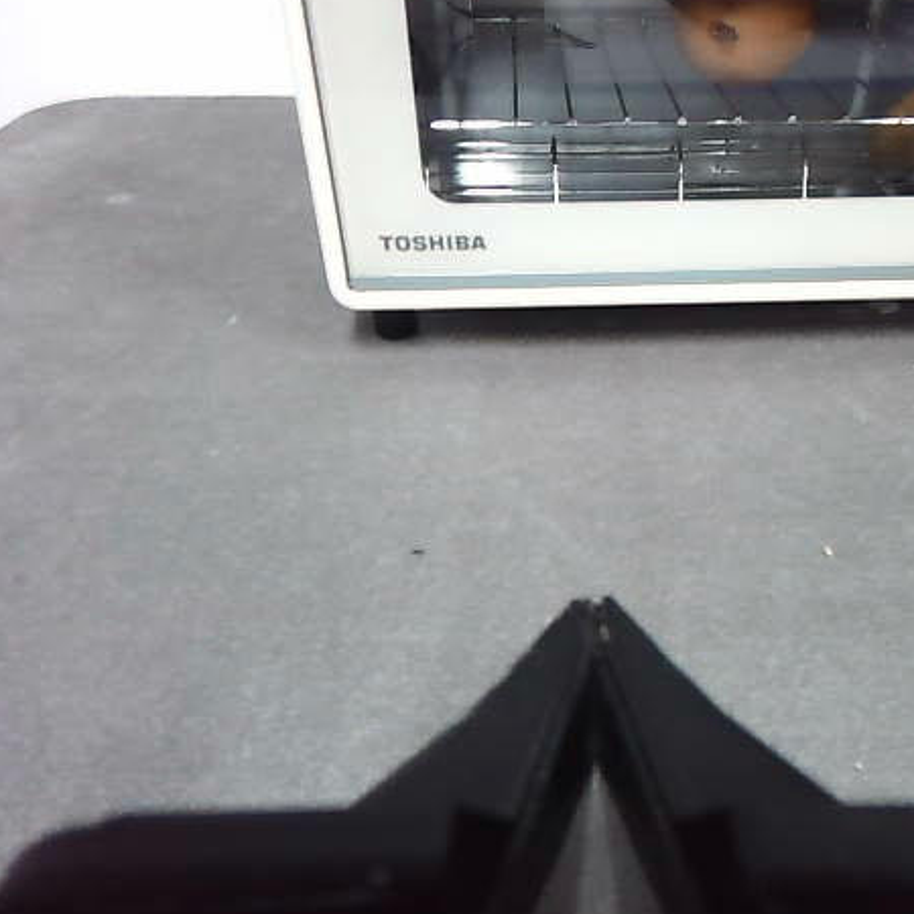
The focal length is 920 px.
Operator: How far should you strafe to line up with the oven located at (720, 248), in centimetres?
Robot: 5.2 centimeters to the right.
Operator: tcp to the oven located at (720, 248) along the approach axis, how far
[centimetres]
Robot: 28.3 centimeters.
Operator: how far up or down should you move the gripper, in its own frame, to line up on the oven located at (720, 248), in centimetres?
Robot: 1.2 centimeters up.
